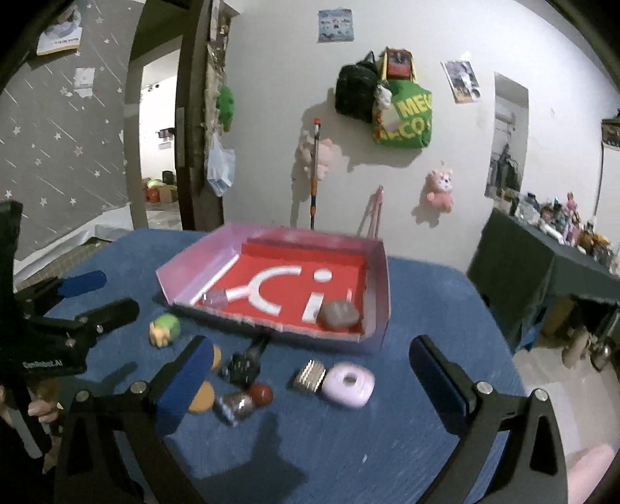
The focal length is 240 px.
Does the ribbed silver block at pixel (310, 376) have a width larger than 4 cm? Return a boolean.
False

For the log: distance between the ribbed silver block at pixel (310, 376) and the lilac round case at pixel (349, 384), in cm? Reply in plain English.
roughly 4.0 cm

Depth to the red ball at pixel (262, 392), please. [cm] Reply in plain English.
20.4 cm, roughly.

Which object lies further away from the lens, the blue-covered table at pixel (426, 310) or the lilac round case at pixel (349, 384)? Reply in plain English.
The more distant is the blue-covered table.

